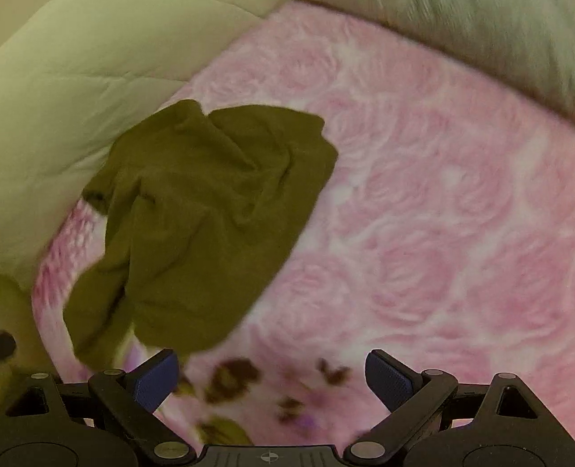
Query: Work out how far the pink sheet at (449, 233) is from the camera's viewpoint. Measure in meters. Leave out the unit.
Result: 0.302
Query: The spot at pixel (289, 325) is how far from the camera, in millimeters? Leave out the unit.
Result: 298
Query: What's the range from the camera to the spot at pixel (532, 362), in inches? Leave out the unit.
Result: 9.0
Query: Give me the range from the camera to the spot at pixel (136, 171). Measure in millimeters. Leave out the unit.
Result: 403
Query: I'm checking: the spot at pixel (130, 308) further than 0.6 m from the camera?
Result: No.
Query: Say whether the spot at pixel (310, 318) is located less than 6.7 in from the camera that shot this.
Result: No.
